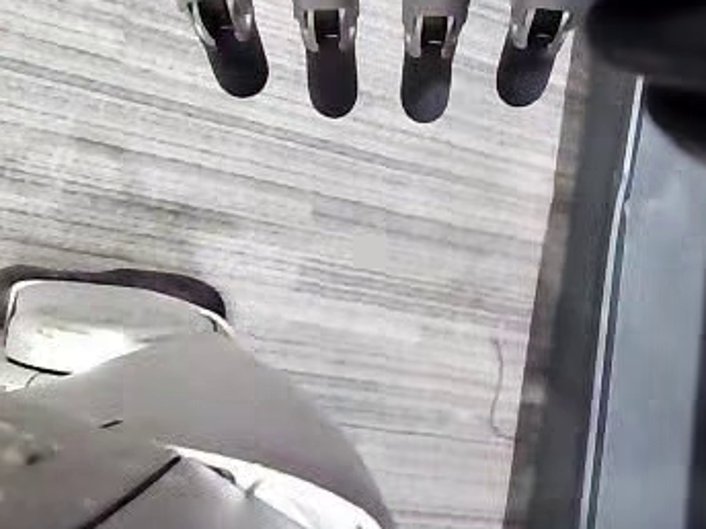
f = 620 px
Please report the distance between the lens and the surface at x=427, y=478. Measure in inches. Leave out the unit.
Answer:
24.6
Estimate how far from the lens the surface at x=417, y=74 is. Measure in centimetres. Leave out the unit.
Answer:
16.6
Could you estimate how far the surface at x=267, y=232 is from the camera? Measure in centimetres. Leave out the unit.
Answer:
59.3
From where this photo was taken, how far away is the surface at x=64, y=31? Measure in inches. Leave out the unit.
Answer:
21.9
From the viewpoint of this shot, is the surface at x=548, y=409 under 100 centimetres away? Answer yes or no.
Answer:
yes
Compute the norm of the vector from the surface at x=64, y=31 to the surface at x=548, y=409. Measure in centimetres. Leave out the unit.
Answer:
57.6
